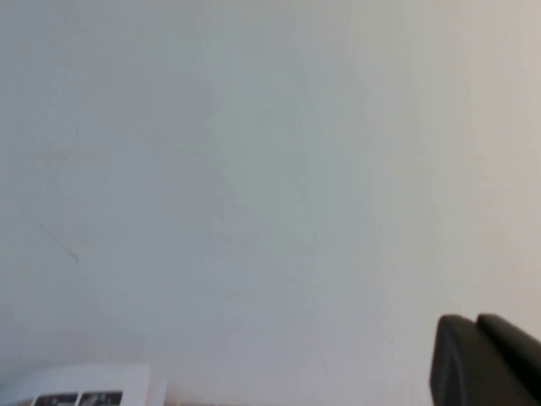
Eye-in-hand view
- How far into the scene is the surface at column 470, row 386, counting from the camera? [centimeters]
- Around 8.4 cm.
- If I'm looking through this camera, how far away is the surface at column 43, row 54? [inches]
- It's roughly 17.3 in from the lens.
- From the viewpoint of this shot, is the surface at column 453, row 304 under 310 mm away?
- No.
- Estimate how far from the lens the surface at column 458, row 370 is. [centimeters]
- Its depth is about 9.4 cm.
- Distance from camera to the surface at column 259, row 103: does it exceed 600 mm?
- No.
